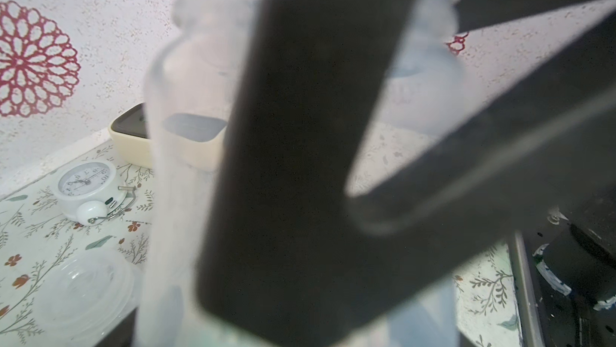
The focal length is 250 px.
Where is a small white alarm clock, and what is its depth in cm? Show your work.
Pixel: (89, 188)
Edges: (79, 161), (108, 219)
Apparent size = sqrt((108 - 79)^2 + (219 - 161)^2) = 65 px
Physical size ≈ 9.7 cm
Distance = focal length * physical size / apparent size = 250 * 9.7 / 65 = 37.3 cm
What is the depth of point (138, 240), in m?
0.345
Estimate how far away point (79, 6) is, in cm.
45.5
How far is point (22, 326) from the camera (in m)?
0.268
